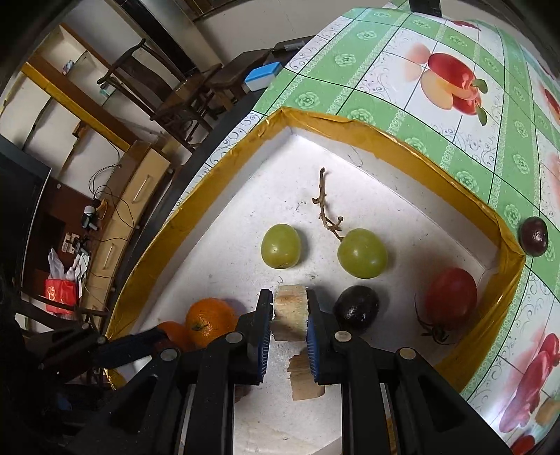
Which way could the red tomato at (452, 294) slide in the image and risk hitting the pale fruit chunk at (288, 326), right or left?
left

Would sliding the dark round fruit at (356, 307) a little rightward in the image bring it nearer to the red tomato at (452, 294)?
yes

